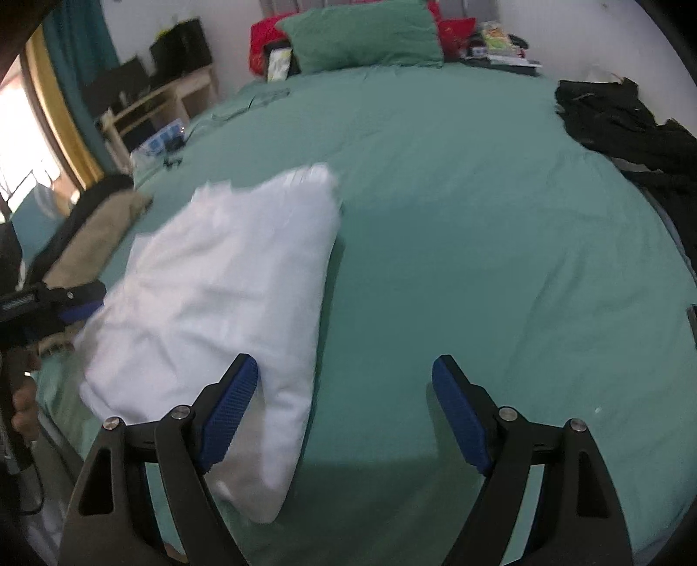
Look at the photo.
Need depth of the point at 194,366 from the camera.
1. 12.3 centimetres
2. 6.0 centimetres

1

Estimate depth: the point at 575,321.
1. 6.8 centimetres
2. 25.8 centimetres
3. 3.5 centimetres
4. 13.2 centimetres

4

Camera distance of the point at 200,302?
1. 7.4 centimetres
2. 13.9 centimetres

2

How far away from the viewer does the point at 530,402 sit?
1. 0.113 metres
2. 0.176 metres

1

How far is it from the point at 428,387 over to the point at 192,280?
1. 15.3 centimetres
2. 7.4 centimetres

1

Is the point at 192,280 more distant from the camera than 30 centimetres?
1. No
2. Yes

1

